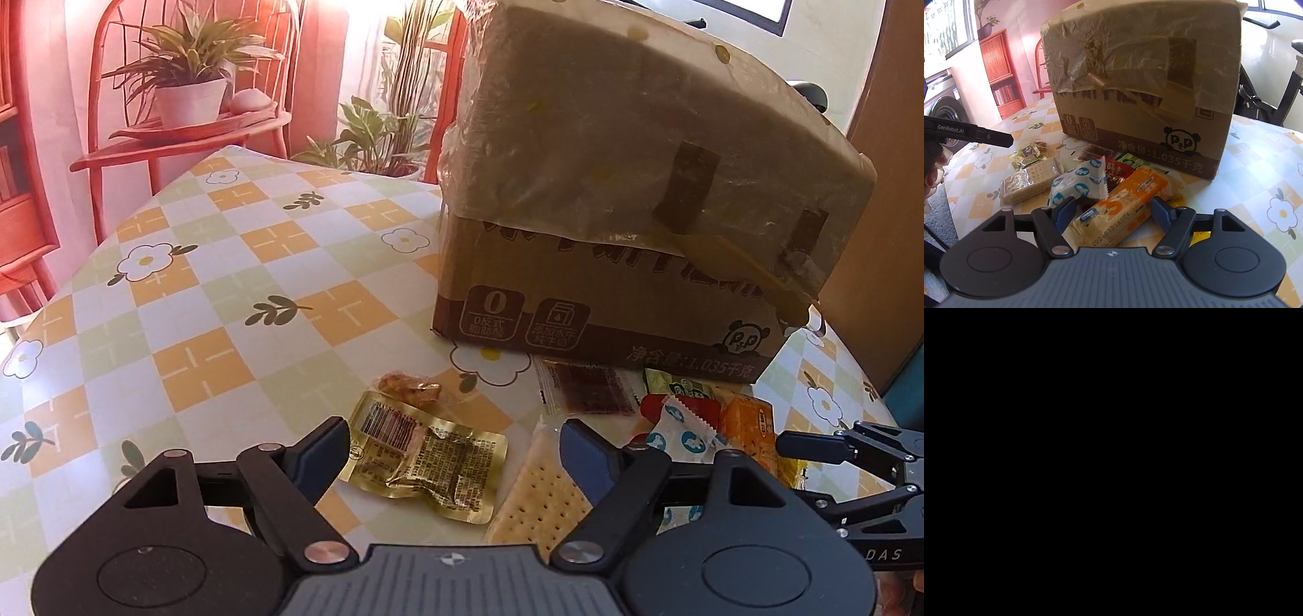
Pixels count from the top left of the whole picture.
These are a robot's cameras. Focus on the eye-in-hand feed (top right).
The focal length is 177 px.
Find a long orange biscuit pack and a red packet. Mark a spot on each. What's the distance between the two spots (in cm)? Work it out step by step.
Long orange biscuit pack: at (1123, 208), depth: about 16.0 cm
Red packet: at (1116, 173), depth: about 20.9 cm
Difference in the image plane: about 2.9 cm
Depth difference = 20.9 - 16.0 = 4.9 cm
Straight-line distance = sqrt(difference in the image plane^2 + depth difference^2) = sqrt(2.9^2 + 4.9^2) = 5.7 cm
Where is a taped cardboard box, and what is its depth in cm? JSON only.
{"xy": [1144, 78], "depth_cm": 18.2}
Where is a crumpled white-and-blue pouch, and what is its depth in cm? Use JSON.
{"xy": [1078, 187], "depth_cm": 17.6}
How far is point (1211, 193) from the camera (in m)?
0.195
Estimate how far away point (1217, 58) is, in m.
0.126
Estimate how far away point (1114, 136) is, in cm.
27.1
